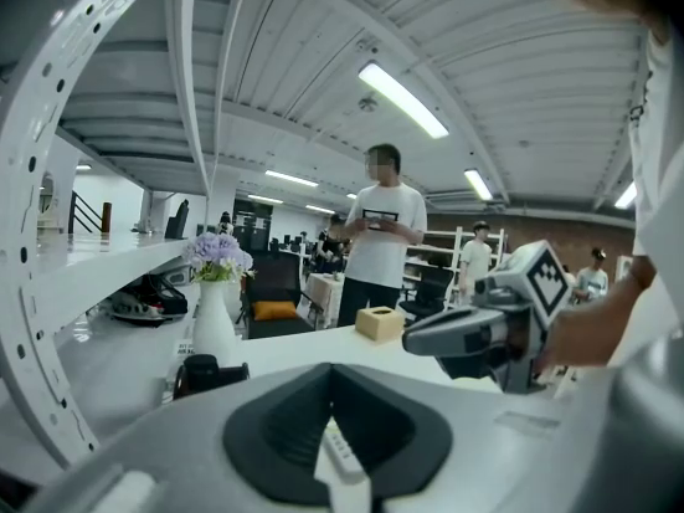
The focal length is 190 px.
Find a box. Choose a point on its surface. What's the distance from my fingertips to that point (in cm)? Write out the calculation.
Where the fingertips would meet: at (336, 357), depth ≈ 11.0 cm
Box: at (380, 324), depth ≈ 63.8 cm
Forward = object depth − fingertip depth = 63.8 − 11.0 = 52.8 cm
Right of the fingertips ≈ 19.3 cm
Down from the fingertips ≈ 13.7 cm
Total distance = √(forward² + right² + down²) = √(52.8² + 19.3² + 13.7²) = 57.9 cm
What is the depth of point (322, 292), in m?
2.290
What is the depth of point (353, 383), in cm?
8.6
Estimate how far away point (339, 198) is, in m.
5.038
